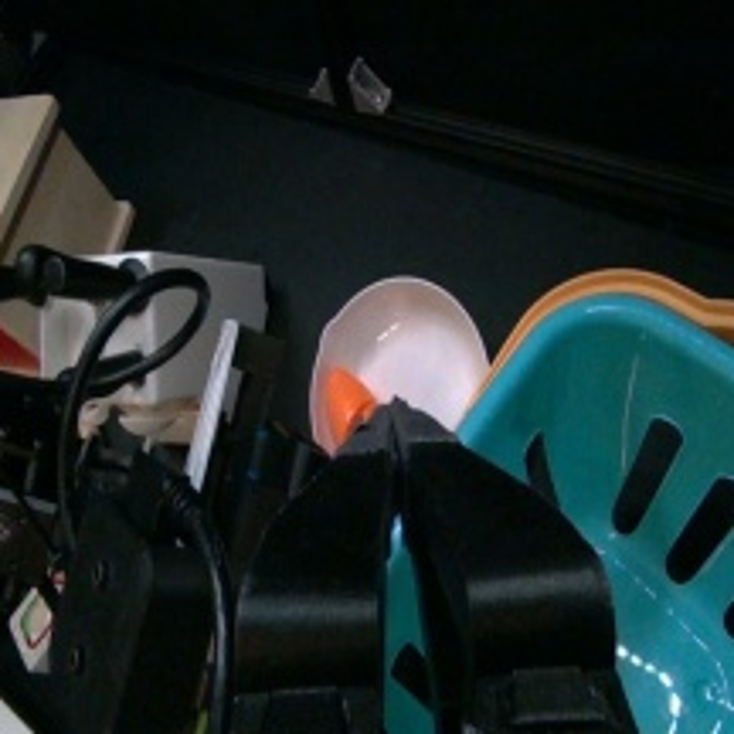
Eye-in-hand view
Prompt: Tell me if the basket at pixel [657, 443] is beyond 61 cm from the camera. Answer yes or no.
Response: No

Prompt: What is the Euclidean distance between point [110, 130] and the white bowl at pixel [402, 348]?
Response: 42.6 cm

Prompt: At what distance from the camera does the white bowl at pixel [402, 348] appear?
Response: 37.1 cm

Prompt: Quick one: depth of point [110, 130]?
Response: 59.2 cm

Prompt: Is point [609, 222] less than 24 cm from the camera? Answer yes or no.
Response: No

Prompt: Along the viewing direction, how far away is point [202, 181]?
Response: 51.7 cm

